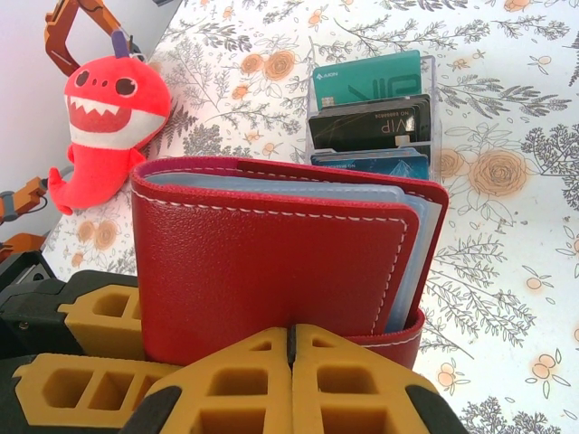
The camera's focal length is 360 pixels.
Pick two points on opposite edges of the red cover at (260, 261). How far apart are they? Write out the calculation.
Actual span: about 7.7 cm
Edges: (137, 260), (430, 263)
Span in pixels = sqrt((430 - 137)^2 + (263 - 260)^2) = 293 px
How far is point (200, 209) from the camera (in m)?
0.077
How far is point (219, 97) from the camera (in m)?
0.442
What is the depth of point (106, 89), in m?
0.399
